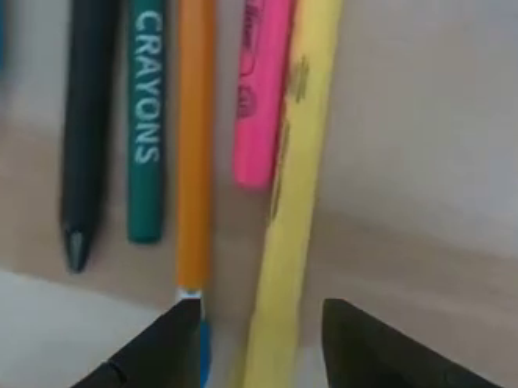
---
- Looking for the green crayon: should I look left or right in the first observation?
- left
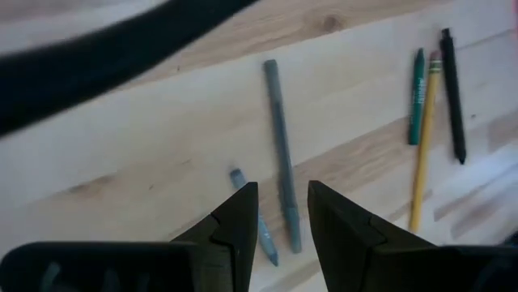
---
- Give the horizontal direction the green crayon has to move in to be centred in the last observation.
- left
